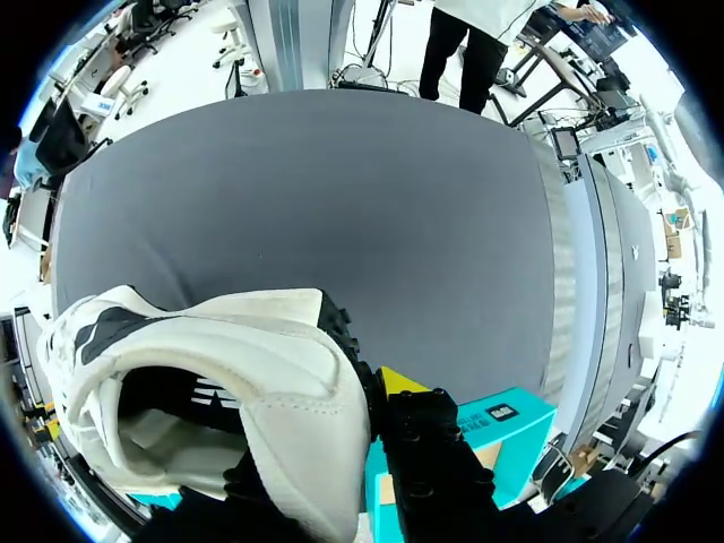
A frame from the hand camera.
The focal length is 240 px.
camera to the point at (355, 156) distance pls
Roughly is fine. 39 cm
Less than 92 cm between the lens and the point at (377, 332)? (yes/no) yes
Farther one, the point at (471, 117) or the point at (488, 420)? the point at (471, 117)
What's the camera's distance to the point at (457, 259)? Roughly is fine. 41 cm
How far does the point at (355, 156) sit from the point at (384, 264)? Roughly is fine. 20 cm
